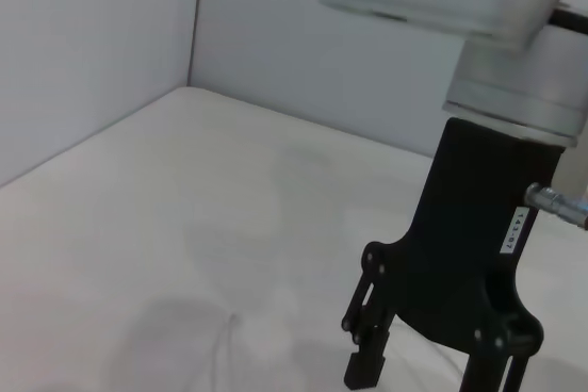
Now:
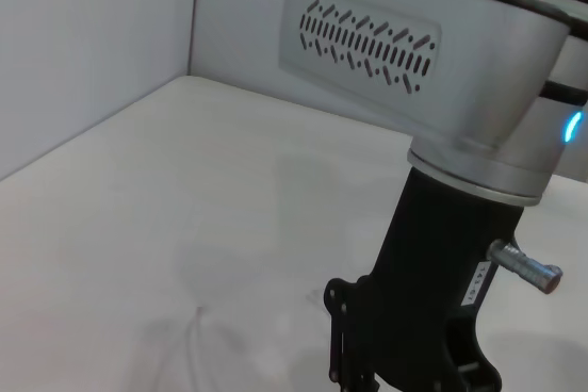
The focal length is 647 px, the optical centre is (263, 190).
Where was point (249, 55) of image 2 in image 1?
[249, 67]
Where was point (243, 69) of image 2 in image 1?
[242, 81]
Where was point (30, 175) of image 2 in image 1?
[28, 183]
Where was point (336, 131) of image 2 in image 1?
[333, 144]
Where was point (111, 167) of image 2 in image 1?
[109, 177]
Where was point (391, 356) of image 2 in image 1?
moved
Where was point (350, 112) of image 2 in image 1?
[349, 125]
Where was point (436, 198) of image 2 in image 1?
moved
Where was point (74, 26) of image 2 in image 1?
[74, 36]
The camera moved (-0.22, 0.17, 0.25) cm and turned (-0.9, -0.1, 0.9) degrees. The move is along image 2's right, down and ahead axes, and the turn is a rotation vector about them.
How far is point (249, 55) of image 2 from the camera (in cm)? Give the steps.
Match in image 1: (249, 67)
Lens distortion: small
With the camera's turn undone = (249, 67) rotated by (0.9, 0.1, -0.9) degrees = (248, 57)
Shift in y = 57 - 55 = 2 px, too small to triangulate
Estimated depth ≈ 79.3 cm
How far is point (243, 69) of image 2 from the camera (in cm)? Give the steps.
Match in image 1: (242, 81)
Lens distortion: small
With the camera's turn undone = (242, 81) rotated by (0.9, 0.1, -0.9) degrees = (241, 71)
Shift in x = 241 - 243 = -2 px, too small to triangulate
Estimated depth ≈ 80.5 cm
